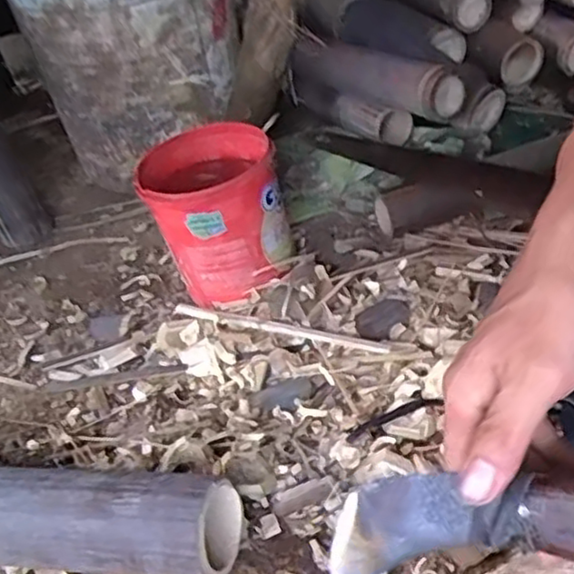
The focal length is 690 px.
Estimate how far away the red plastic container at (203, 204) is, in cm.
74.9
